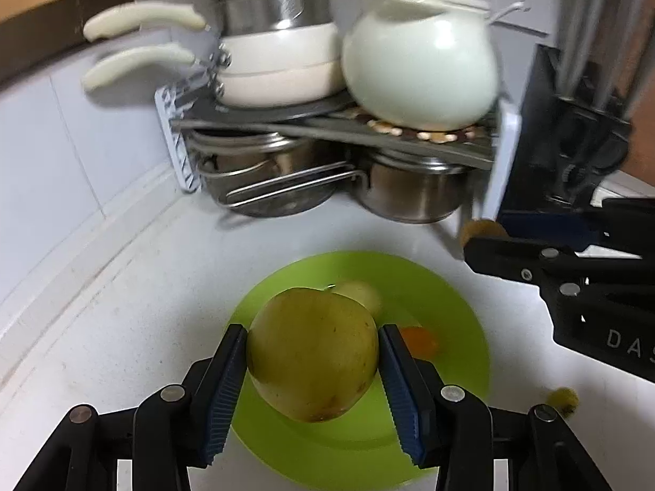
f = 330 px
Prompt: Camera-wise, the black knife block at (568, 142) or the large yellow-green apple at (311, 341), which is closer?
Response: The large yellow-green apple is in front.

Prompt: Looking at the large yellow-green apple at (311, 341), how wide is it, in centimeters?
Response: Around 4.4 centimeters across.

